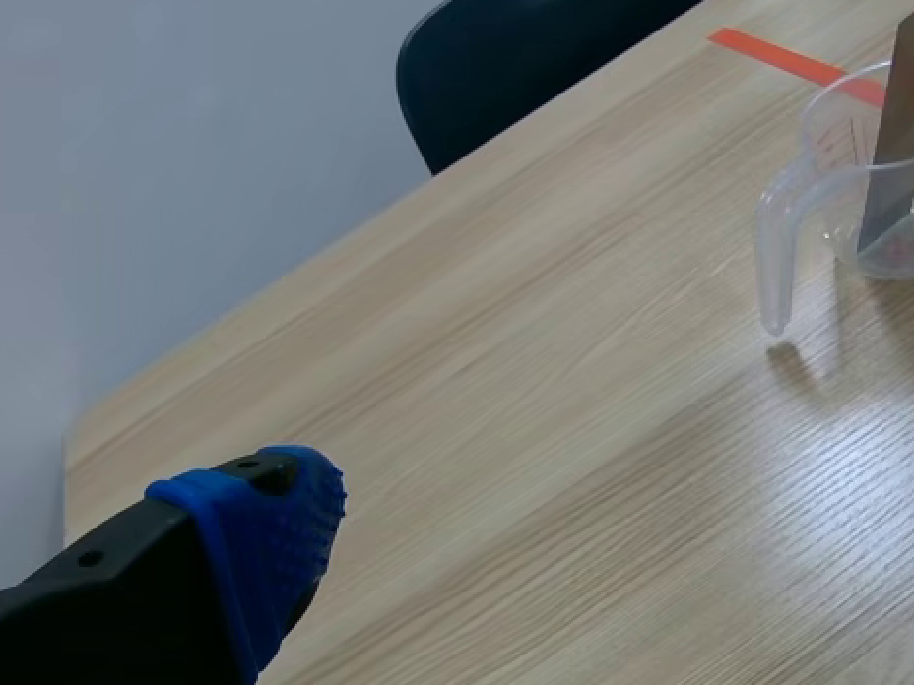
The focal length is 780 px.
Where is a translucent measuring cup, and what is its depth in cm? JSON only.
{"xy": [830, 178], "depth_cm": 36.6}
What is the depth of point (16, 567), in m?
0.599
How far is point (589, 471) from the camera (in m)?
0.421
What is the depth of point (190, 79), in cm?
80.1
